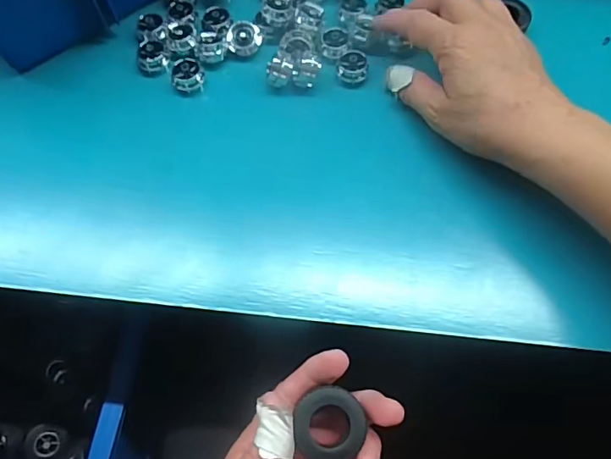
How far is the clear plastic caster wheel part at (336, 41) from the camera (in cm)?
37.0
